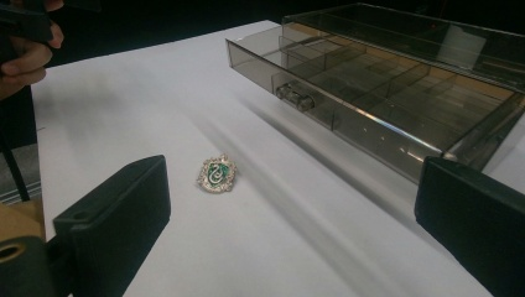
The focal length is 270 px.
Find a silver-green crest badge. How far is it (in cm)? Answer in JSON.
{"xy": [217, 171], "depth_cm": 24.9}
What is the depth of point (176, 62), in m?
0.479
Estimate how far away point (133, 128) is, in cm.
32.2
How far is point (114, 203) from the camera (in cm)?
6.3
